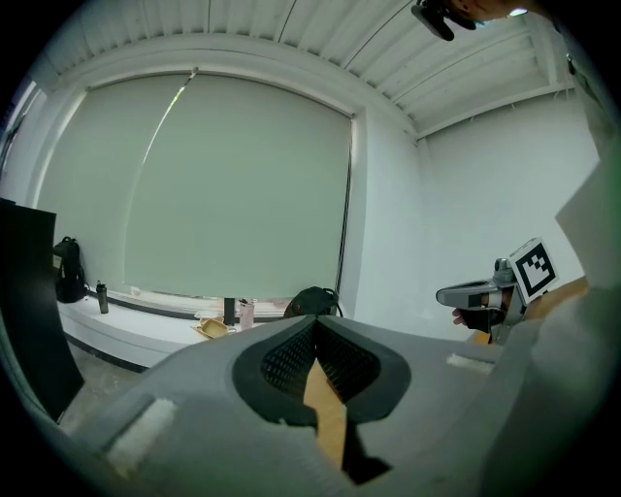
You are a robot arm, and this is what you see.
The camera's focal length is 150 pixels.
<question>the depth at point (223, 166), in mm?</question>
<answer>873 millimetres</answer>
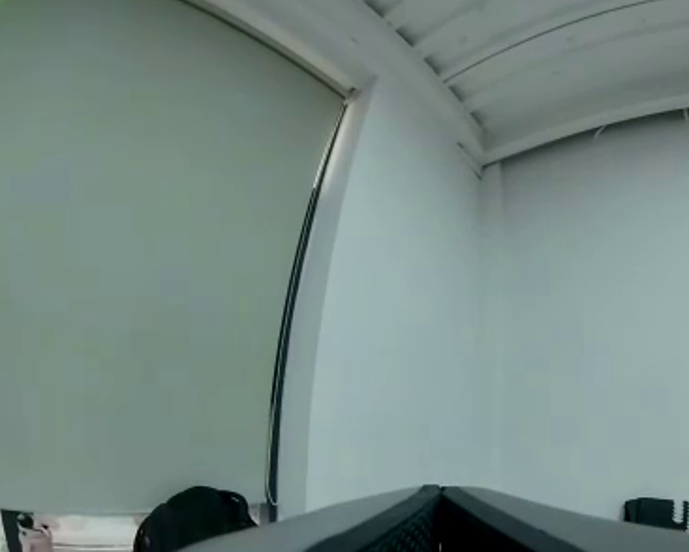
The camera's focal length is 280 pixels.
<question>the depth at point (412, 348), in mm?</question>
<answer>1140 millimetres</answer>
